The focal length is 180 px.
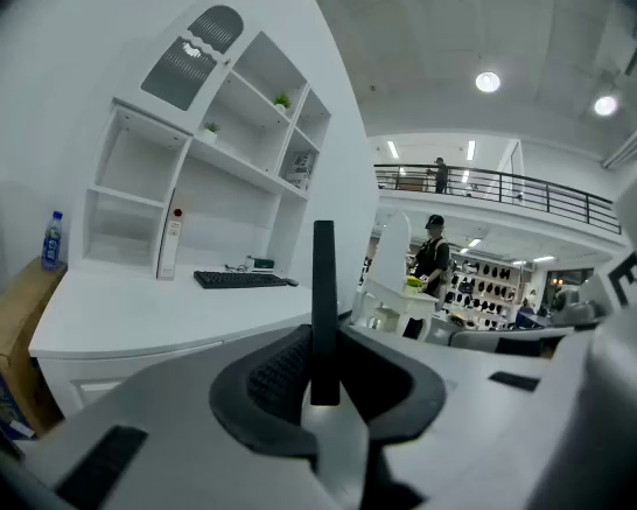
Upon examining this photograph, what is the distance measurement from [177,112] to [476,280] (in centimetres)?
558.3

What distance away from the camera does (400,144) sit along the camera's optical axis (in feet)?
15.29

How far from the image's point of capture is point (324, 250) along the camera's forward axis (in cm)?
12.0

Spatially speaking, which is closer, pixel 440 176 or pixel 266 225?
pixel 266 225

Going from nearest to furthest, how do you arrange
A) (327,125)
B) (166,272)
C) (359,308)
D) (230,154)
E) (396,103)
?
(166,272), (230,154), (327,125), (359,308), (396,103)

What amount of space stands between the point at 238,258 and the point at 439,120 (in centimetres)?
563.8

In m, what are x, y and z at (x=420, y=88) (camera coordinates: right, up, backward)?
(2.638, 4.261, -2.977)

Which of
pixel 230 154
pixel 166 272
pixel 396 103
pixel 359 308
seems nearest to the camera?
pixel 166 272

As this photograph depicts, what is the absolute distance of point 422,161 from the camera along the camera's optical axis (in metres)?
4.50

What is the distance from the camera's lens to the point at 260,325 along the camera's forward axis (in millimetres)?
467

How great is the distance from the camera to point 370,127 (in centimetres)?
436.9

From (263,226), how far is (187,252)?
50.6 cm

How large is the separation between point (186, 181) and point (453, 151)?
6.17 meters

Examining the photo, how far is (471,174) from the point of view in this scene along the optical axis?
356.0 centimetres

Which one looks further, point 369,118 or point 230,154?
point 369,118

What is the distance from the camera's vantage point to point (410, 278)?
1613 mm

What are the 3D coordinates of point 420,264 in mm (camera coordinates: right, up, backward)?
(1331, -140, -2111)

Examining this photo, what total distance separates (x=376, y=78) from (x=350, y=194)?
4.18 metres

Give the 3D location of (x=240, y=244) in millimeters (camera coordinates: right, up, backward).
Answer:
(-484, 61, -1049)

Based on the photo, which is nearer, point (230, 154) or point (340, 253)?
point (230, 154)

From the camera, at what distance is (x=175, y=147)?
50.2 centimetres

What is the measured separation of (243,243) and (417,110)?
5.56m

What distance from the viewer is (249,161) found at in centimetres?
90.3
